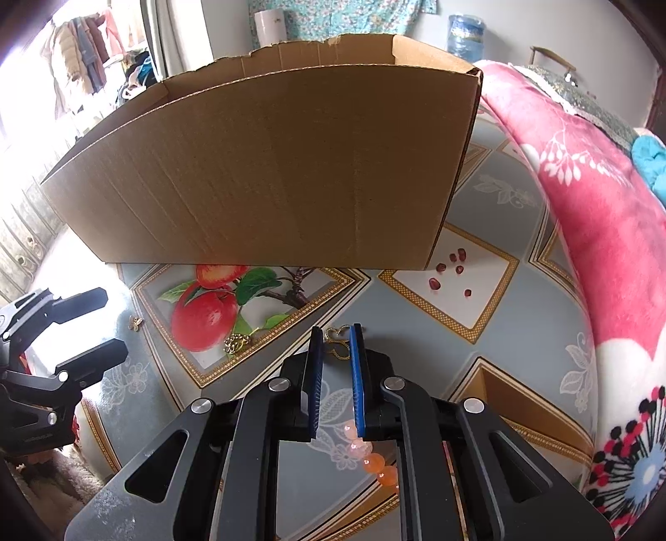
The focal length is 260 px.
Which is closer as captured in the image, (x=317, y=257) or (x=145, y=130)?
(x=145, y=130)

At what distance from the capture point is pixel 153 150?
7.9 cm

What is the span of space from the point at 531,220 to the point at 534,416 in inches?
5.62

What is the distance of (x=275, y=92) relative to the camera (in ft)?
0.208

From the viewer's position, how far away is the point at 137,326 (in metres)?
0.138

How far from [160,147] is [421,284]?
15.0 centimetres

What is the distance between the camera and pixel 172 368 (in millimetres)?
122

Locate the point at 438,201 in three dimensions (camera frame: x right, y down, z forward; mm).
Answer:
(42, -31, 101)

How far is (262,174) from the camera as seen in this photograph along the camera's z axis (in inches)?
3.72

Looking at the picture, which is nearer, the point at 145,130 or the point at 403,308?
the point at 145,130

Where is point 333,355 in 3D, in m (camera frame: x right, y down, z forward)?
(-0.003, 0.041, 0.124)

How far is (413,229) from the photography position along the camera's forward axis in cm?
11.7

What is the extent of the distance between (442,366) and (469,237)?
0.292 feet

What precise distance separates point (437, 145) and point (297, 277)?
4.18 inches

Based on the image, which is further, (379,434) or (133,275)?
(133,275)

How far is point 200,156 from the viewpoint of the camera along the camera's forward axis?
8.5 centimetres

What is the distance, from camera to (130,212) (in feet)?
0.372
